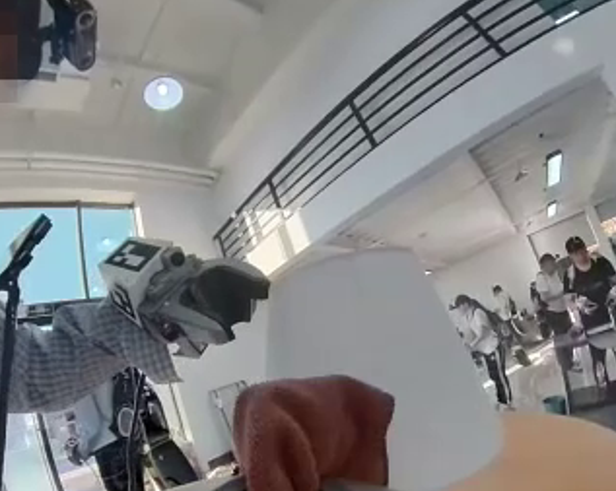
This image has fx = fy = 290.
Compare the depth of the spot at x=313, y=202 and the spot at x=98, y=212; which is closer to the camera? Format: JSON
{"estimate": "spot at x=313, y=202"}
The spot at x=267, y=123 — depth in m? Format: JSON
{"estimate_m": 4.3}
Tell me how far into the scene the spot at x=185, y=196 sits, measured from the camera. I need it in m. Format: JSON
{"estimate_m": 5.1}
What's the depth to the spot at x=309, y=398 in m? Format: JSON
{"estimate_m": 0.1}
